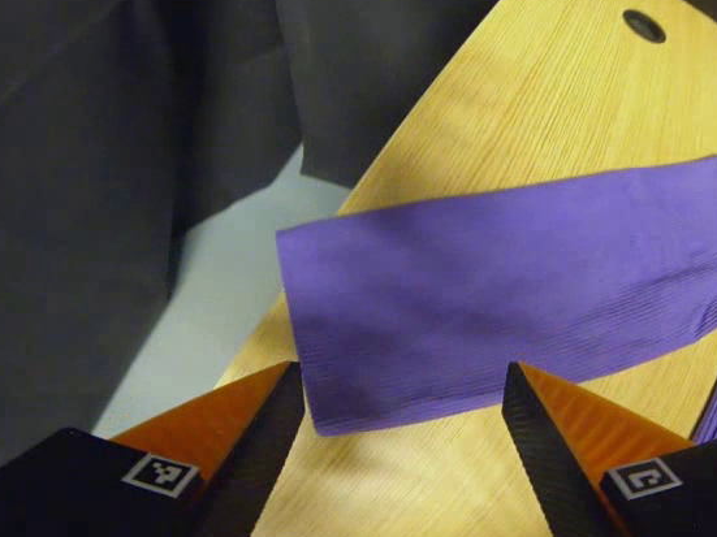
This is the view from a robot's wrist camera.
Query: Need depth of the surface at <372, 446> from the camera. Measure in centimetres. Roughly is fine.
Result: 22 cm
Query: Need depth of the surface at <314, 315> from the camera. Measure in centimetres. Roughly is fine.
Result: 23 cm
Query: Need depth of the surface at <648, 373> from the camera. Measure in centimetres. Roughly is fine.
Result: 23 cm
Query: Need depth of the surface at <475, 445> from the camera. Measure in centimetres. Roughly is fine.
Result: 22 cm
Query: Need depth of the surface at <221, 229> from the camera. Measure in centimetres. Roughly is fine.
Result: 107 cm
